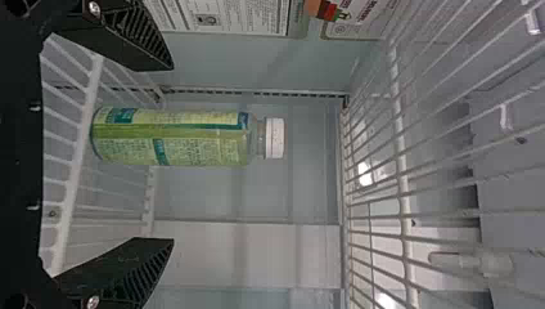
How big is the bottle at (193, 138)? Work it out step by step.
True size ≈ 17.3 cm
Opposite edges: (91, 134), (283, 142)
Size in pixels = √((283 - 91)² + (142 - 134)²) = 192 px
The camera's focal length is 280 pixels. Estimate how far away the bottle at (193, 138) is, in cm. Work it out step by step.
Depth = focal length × true size / size in pixels = 280 × 17.3 / 192 = 25.2 cm
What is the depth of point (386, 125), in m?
0.263
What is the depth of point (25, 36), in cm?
7.4
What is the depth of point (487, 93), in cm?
39.3
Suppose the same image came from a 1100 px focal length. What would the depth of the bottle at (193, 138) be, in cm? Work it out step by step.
Depth = focal length × true size / size in pixels = 1100 × 17.3 / 192 = 99.1 cm
